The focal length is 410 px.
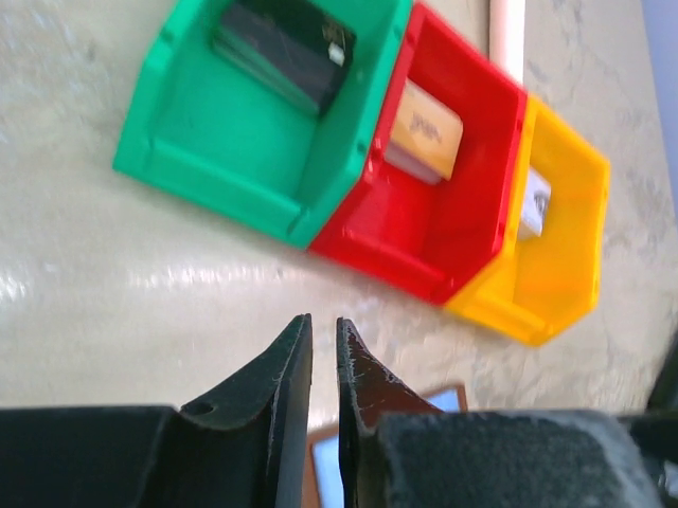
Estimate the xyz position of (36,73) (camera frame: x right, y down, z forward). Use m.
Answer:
(-0.176, -0.105, 0.232)

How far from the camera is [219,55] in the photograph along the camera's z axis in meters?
0.284

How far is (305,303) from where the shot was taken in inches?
11.67

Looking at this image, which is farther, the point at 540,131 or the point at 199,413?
the point at 540,131

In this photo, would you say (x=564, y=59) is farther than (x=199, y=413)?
Yes

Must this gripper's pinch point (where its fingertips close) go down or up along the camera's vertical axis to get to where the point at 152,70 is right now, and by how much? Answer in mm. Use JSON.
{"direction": "up", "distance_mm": 112}

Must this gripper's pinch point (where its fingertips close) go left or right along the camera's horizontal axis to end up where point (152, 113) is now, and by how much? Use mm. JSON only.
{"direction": "left", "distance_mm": 88}

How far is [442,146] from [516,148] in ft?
0.189

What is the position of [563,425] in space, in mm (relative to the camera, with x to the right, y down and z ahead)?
(17, 13, 32)

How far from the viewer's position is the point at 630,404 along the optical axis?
0.490 meters

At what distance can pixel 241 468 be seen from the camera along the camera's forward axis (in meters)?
0.062

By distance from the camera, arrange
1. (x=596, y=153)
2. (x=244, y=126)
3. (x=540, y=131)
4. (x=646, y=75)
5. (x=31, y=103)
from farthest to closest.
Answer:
(x=646, y=75), (x=596, y=153), (x=540, y=131), (x=244, y=126), (x=31, y=103)

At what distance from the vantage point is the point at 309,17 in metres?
0.293

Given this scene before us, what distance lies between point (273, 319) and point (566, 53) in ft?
1.619

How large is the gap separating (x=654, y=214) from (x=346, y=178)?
0.545 metres

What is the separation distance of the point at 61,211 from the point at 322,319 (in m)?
0.175

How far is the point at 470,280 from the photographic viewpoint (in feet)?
0.994

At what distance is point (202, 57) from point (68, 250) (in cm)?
15.2

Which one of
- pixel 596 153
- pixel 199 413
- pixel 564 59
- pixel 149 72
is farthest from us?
pixel 564 59

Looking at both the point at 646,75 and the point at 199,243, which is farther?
the point at 646,75

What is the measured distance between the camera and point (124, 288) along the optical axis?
241 millimetres

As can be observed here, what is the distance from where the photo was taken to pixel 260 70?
286 mm

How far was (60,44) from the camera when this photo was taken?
0.787ft

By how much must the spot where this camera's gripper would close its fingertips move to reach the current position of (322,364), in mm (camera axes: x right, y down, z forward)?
(-9, 53, 150)

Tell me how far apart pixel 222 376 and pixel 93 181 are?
0.463 ft

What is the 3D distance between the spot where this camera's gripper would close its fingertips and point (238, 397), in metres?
0.071

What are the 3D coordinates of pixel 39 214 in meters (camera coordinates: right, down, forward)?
(-0.169, -0.024, 0.225)
